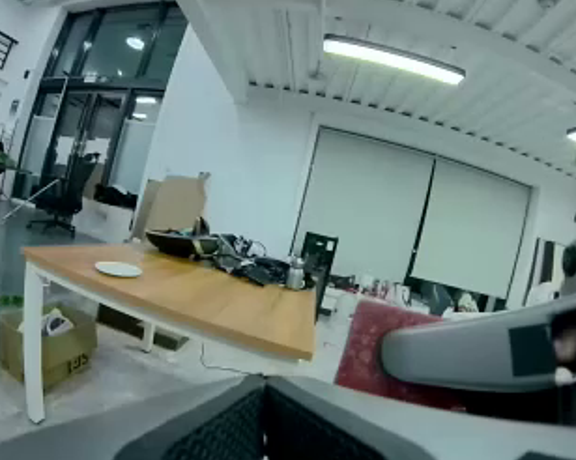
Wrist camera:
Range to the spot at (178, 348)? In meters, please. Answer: 1.909
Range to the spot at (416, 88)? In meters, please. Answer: 3.005
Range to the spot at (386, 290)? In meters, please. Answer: 3.864
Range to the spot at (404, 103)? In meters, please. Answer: 3.468
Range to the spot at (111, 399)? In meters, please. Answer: 1.163
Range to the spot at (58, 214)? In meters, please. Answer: 3.187
